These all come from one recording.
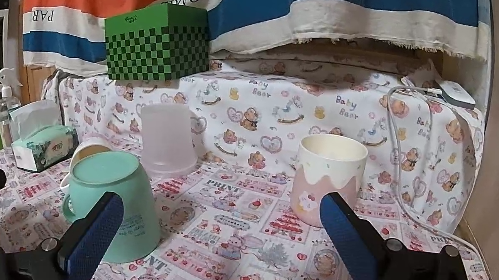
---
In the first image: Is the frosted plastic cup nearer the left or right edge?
Left.

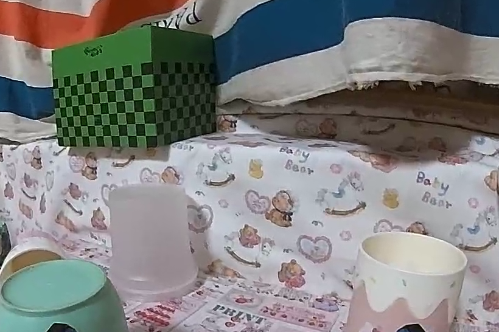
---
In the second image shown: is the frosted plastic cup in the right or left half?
Left.

